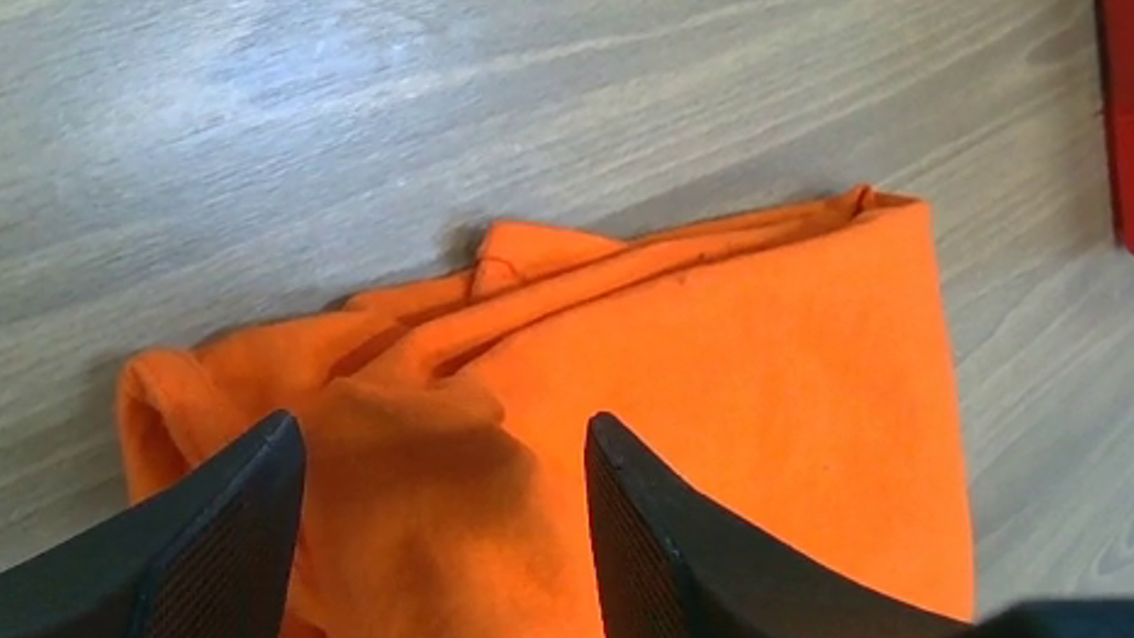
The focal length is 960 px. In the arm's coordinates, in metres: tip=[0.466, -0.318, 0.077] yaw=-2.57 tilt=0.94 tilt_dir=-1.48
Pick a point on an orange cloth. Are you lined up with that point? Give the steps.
Orange cloth: pixel (740, 349)
Spot straight below the gripper: (359, 404)
Error right in the picture ≈ 0.096 m
Error up in the picture ≈ 0.004 m
Picture right, in the arm's axes = (cos(yaw), sin(yaw)) = (cos(-2.57), sin(-2.57)) = (-0.841, -0.541)
Picture up, in the arm's axes = (-sin(yaw), cos(yaw)) = (0.541, -0.841)
Move = error right × picture right + error up × picture up = 0.096 × (-0.841, -0.541) + 0.004 × (0.541, -0.841) = (-0.079, -0.055) m
Target = tip + move = (0.466, -0.318) + (-0.079, -0.055) = (0.387, -0.373) m
Length of the move = √((-0.079)² + (-0.055)²) = 0.096 m
Lined up (within 0.02 m)? 0.096 ≥ 0.02, so no
